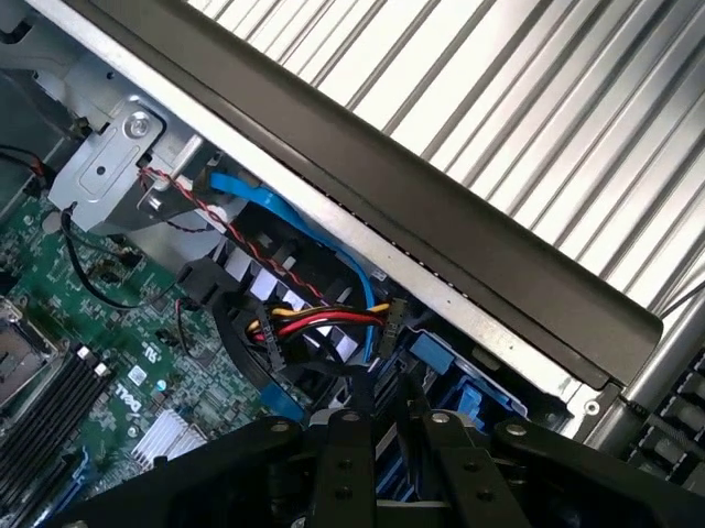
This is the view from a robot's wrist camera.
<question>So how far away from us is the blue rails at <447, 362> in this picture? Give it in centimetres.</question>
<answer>17.6 centimetres</answer>
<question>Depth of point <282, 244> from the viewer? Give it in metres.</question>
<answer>0.240 metres</answer>
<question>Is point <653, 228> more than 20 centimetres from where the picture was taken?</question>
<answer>Yes</answer>
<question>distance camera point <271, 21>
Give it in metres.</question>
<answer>0.396 metres</answer>
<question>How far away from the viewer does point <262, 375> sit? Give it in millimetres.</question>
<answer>155 millimetres</answer>
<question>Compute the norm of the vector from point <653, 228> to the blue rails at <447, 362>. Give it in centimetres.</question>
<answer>25.2 centimetres</answer>
